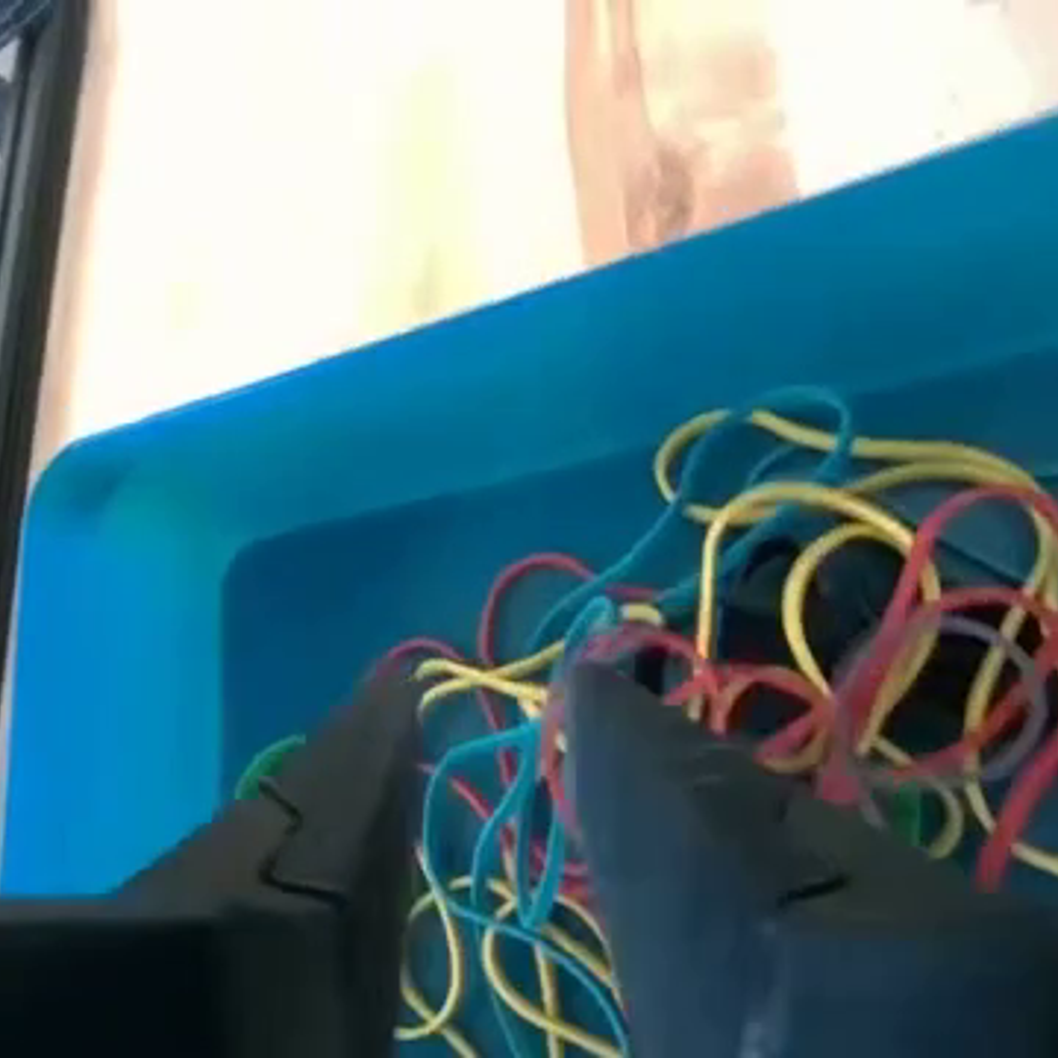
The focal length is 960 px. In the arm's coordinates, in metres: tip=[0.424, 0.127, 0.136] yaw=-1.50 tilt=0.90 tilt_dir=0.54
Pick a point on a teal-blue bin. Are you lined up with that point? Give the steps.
Teal-blue bin: pixel (1050, 295)
Spot straight below the gripper: (732, 823)
Offset right in the picture ≈ 0.082 m
Offset up in the picture ≈ 0.095 m
Picture right, in the arm's axes = (cos(yaw), sin(yaw)) = (cos(-1.50), sin(-1.50)) = (0.071, -0.997)
Picture up, in the arm's axes = (-sin(yaw), cos(yaw)) = (0.997, 0.071)
Move = offset right × picture right + offset up × picture up = 0.082 × (0.071, -0.997) + 0.095 × (0.997, 0.071) = (0.101, -0.075) m
New position = tip + move = (0.424, 0.127) + (0.101, -0.075) = (0.525, 0.052) m
Distance to move = √(0.101² + (-0.075)²) = 0.126 m
Lined up (within 0.02 m)? 0.126 ≥ 0.02, so no
